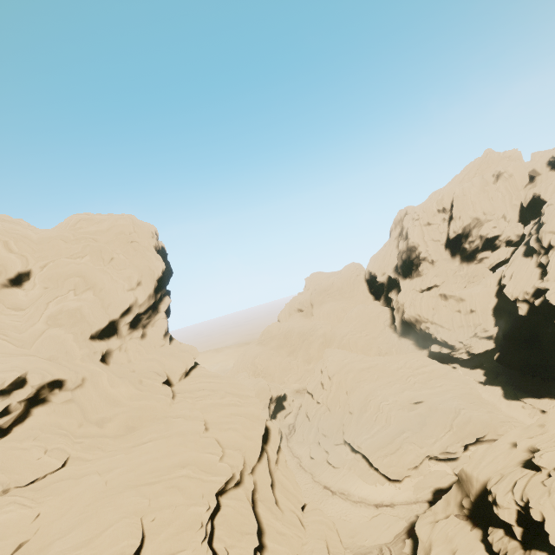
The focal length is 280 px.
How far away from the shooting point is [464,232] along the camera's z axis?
62469mm

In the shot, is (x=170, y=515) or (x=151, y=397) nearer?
(x=170, y=515)

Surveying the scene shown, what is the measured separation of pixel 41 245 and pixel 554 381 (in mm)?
79072

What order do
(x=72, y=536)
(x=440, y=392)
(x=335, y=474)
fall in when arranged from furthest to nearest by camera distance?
(x=440, y=392) > (x=335, y=474) > (x=72, y=536)

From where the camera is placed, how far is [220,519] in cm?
1975

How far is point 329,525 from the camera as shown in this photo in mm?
26922

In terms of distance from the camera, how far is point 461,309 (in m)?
60.2

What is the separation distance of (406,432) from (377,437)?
158 inches

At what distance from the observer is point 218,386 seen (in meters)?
30.0

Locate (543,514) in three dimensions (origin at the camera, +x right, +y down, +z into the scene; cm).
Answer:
(1532, 1368, 1600)

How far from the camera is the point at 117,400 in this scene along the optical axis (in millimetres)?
24344

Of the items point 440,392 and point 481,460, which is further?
point 440,392

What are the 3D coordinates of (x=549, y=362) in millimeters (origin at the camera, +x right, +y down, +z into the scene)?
(45617, 14187, 46562)

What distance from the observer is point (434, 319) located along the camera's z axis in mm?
62906

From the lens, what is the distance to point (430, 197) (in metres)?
67.5

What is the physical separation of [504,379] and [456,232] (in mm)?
31417

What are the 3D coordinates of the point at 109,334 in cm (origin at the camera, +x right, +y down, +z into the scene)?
(-1654, 560, 2736)

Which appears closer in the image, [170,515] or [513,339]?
[170,515]

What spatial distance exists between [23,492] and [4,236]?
23.2 m

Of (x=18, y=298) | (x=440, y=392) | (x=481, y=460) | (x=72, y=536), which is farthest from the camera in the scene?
(x=440, y=392)

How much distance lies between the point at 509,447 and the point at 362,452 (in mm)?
19710

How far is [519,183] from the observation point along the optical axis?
2562 inches

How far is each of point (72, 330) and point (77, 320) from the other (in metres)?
0.98
